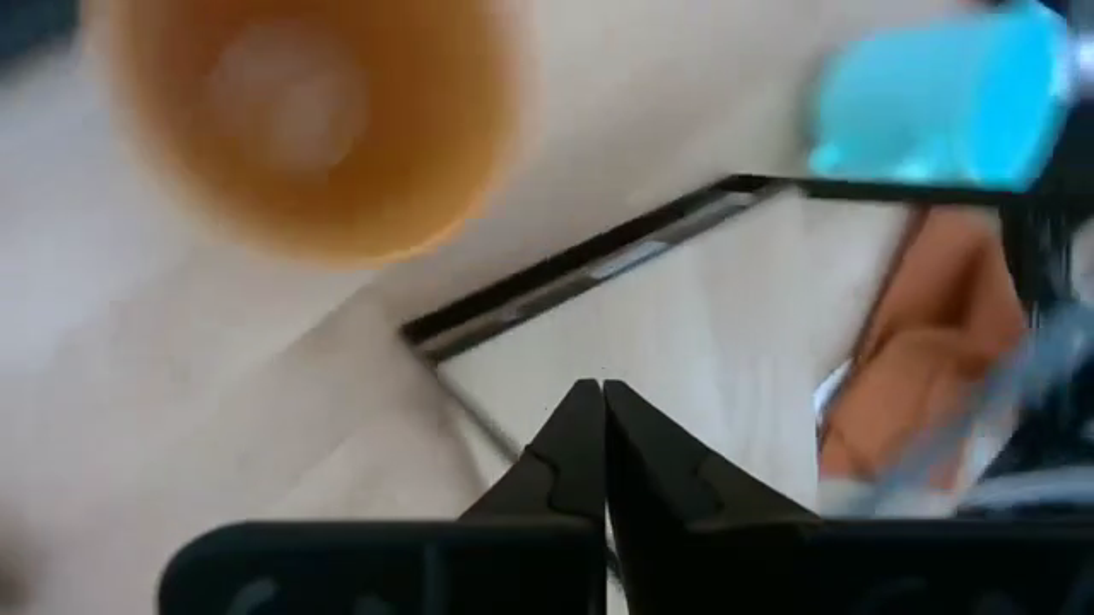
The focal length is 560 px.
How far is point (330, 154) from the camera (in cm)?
20.0
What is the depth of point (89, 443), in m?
0.186
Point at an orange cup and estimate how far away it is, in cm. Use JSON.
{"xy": [320, 110], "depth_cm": 19.5}
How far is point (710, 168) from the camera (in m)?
0.293
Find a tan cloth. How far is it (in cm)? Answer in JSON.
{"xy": [947, 318], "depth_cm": 42.9}
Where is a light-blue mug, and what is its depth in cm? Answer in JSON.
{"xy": [944, 94], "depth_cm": 25.4}
